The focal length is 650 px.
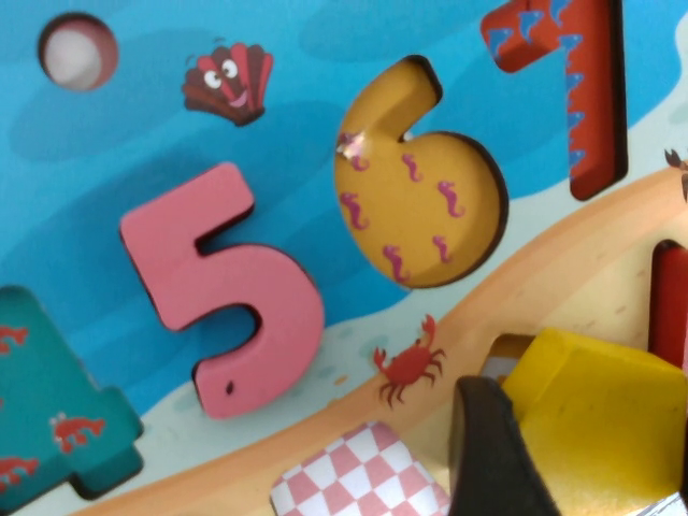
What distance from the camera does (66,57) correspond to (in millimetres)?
105

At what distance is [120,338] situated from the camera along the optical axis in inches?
4.25

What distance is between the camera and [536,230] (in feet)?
0.395

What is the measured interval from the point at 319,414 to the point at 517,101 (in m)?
0.066

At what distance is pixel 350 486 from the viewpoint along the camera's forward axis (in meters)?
0.123

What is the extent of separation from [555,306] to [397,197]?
0.036 meters

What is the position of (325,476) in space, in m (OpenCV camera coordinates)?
(-0.004, 0.039, 0.121)

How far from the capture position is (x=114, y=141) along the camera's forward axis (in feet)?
0.346

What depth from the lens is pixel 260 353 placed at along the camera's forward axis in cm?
10.7

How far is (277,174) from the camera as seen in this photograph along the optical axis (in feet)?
0.363

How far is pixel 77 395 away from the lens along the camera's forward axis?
0.364ft

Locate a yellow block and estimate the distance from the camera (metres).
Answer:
[598,414], 0.111 metres

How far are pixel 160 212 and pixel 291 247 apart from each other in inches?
0.89

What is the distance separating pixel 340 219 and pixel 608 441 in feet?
0.195

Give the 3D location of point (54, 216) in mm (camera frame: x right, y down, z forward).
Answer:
(-46, -8, 105)
